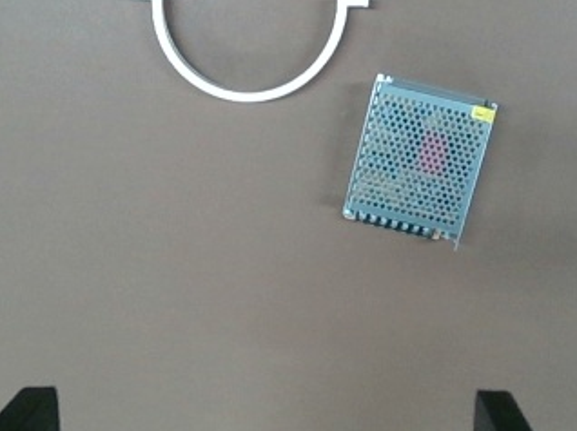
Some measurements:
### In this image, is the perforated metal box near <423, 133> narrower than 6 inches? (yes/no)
Yes

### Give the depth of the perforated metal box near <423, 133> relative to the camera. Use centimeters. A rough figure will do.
58 centimeters

